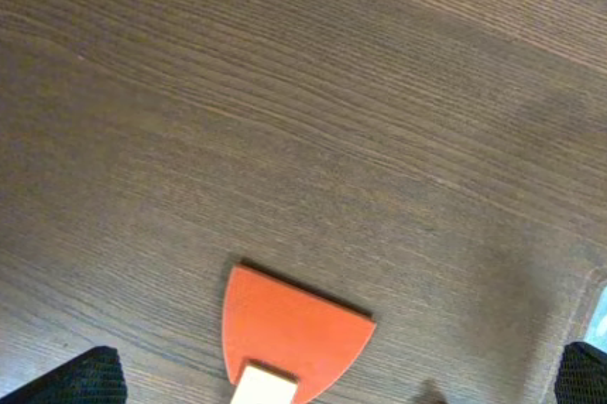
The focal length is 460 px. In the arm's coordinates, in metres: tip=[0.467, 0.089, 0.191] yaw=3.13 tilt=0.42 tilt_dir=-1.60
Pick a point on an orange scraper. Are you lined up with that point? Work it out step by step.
Orange scraper: at (297, 338)
Spot straight below the gripper: (340, 248)
Error right in the image: about -0.026 m
Error up in the image: about -0.056 m
Image right, in the arm's axes = (cos(yaw), sin(yaw)) = (cos(3.13), sin(3.13)) = (-1.000, 0.012)
Image up, in the arm's axes = (-sin(yaw), cos(yaw)) = (-0.012, -1.000)
Move = error right * image right + error up * image up = -0.026 * (-1.000, 0.012) + (-0.056) * (-0.012, -1.000) = (0.027, 0.056) m
New position = tip + move = (0.467, 0.089) + (0.027, 0.056) = (0.494, 0.145) m
Length of the move = sqrt(0.027^2 + 0.056^2) = 0.062 m
Lined up (within 0.02 m)? 0.062 >= 0.02, so no
